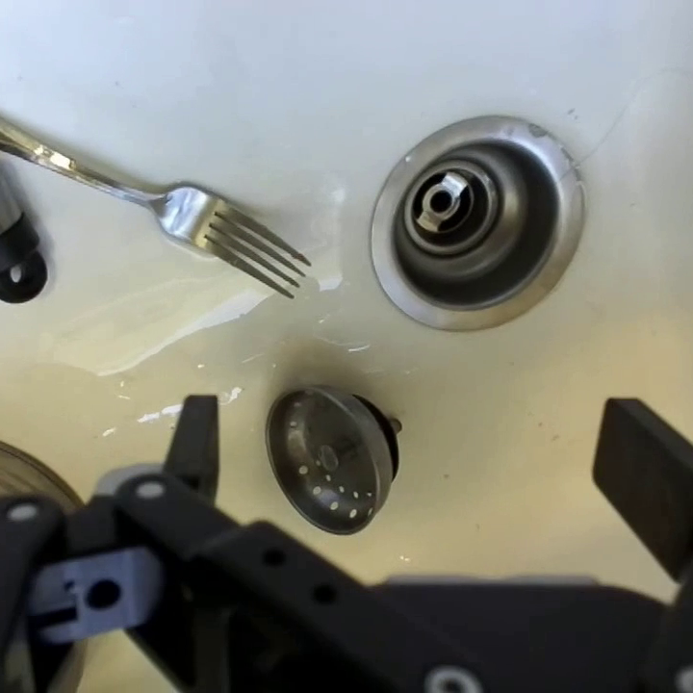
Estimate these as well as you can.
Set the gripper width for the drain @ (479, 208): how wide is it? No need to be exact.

4 inches

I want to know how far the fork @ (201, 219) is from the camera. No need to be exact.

13 inches

